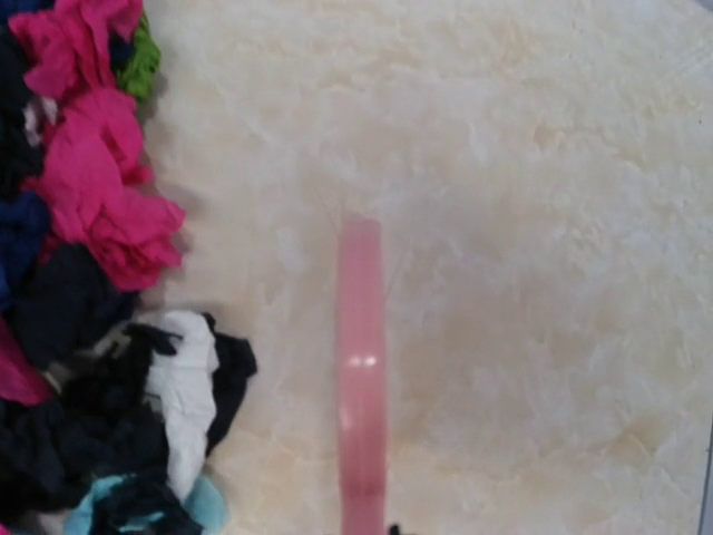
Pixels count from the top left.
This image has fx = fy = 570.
**From where this photo was taken, how far away is the spot at pixel <675, 326>? No need to be exact.**
359 mm

**Give the depth of the spot at pixel <410, 23> relative to the camera. No need to be exact.**
349 mm

**How far does the spot at pixel <295, 353> lie from the point of view of this shot? No need to be exact.**
278 mm

**Determine whether the spot at pixel <275, 292> is positioned at a distance of less than 100 mm from the camera. Answer yes or no.**
no

**Which is at less depth: the spot at pixel <487, 126> or the spot at pixel <62, 59>?**
the spot at pixel <62, 59>

**Estimate depth: the spot at pixel <402, 264>. No need to be exact.**
307 mm

